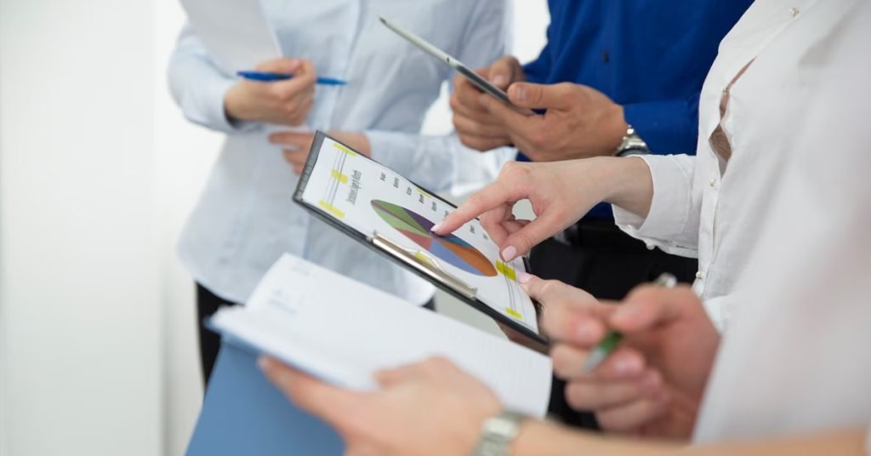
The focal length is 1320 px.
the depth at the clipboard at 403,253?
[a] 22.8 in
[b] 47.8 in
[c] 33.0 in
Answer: [b] 47.8 in
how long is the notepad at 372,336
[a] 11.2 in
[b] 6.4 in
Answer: [a] 11.2 in
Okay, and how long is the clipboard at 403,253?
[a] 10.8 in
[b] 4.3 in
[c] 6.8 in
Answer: [a] 10.8 in
